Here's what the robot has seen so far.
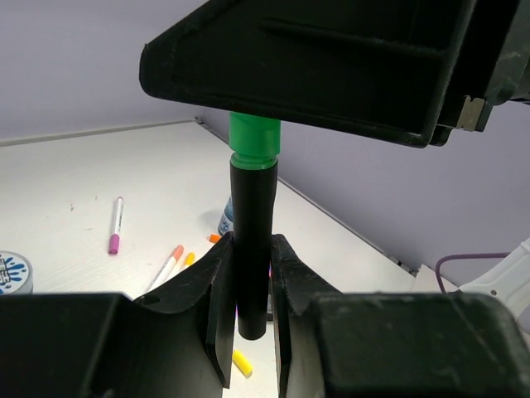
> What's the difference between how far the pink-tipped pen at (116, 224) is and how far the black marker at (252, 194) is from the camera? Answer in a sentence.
My estimate is 39.0 centimeters.
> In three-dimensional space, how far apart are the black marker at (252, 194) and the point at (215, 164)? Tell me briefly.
About 68.7 centimeters, straight-line.
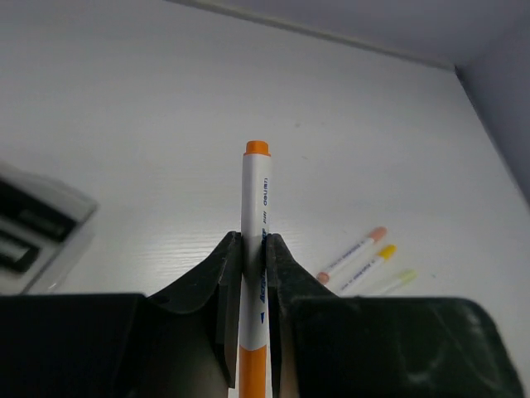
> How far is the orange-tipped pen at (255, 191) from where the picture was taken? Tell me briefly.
Somewhere near 14.3 centimeters.
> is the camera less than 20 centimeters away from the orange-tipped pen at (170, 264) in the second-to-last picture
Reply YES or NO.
NO.
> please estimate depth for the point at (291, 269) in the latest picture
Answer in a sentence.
I'd say 9.7 centimeters.
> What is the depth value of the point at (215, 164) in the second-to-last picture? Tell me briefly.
Roughly 77.9 centimeters from the viewpoint.
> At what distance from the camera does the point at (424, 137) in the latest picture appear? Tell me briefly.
Depth: 56.9 centimeters.
